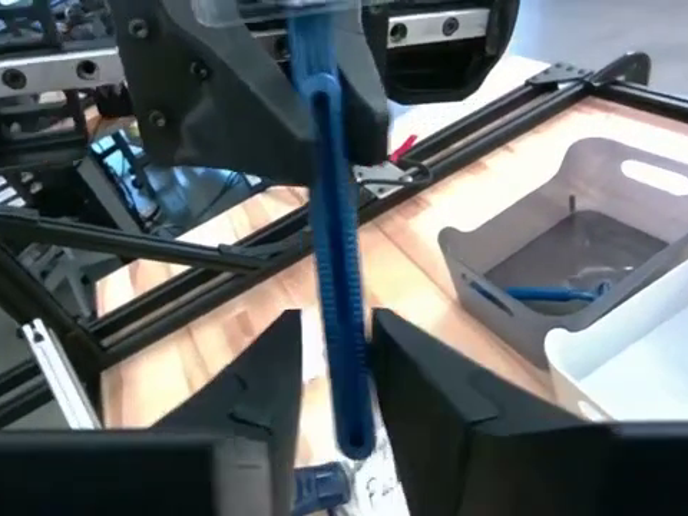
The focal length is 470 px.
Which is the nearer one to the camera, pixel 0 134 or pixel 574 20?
pixel 0 134

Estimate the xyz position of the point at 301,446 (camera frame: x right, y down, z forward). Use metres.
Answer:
(-0.037, 0.163, 0.402)

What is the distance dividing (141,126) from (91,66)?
0.024 meters

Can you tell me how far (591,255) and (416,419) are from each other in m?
0.438

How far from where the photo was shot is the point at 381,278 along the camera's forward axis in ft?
1.706

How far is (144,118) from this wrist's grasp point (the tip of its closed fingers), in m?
0.086

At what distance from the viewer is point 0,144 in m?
0.139

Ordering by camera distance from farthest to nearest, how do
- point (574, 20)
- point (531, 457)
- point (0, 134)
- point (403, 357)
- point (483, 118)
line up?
point (574, 20), point (483, 118), point (0, 134), point (403, 357), point (531, 457)

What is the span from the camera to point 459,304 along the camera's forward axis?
18.37 inches

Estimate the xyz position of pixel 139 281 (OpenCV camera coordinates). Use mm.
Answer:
(-290, 34, 640)

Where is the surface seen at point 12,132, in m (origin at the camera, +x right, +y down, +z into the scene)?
(-0.108, -0.041, 0.141)

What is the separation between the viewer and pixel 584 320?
0.339 metres

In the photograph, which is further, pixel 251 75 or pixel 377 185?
pixel 377 185

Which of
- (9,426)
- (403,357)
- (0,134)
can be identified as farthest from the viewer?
(9,426)

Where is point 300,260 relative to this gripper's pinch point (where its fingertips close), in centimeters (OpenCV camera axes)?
(-5.5, -1.6, 47.2)

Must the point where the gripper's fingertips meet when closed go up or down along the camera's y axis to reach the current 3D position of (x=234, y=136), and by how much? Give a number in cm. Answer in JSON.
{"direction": "up", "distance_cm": 4.8}

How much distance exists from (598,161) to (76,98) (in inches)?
18.28

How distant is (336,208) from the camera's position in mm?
98

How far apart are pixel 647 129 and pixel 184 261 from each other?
1.847 ft

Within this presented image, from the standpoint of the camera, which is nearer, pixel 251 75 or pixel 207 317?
pixel 251 75

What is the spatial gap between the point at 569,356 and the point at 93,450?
14.51 inches

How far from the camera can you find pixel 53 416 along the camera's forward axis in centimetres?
50.3

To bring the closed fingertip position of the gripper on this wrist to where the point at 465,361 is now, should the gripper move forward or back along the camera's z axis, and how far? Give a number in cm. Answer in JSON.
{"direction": "back", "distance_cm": 2.8}

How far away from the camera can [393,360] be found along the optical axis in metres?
0.095

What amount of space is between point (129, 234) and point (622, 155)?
1.624 ft

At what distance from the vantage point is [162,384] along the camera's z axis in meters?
0.494

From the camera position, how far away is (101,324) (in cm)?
56.7
